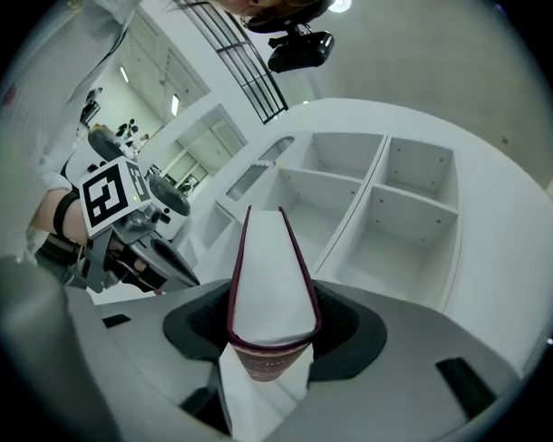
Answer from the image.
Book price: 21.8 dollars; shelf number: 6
So how far is the surface at (280, 147) from the book @ (270, 276), in centimeters? Return JSON.
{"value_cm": 79.8}
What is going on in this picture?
A grey gripper is clasping a dark red hardcover book near an empty white shelving unit, while a person at the left has another device with a black-and-white marker at their hand.
Depth reading at the surface at (350, 271), in centimeters? Return JSON.
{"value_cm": 46.0}
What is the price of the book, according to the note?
21.8 dollars
distance camera the surface at (334, 142)
Use centimeters. Return JSON.
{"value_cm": 62.6}
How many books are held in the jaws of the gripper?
Just one
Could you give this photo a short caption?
A gripper holds a dark red book in front of empty white shelves.
How far back from the lens is the book @ (270, 276), in centimeters? Return JSON.
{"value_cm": 10.3}
